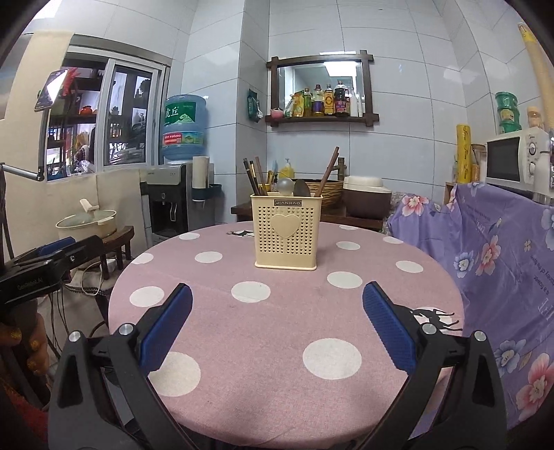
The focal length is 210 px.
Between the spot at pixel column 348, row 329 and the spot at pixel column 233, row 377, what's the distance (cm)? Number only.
16.6

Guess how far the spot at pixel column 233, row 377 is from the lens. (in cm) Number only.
18.2

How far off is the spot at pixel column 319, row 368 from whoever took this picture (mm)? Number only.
196

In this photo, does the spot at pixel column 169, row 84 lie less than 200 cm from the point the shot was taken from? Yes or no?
Yes.

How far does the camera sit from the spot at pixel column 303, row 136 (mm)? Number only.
1371

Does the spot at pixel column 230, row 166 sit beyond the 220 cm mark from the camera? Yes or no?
No.

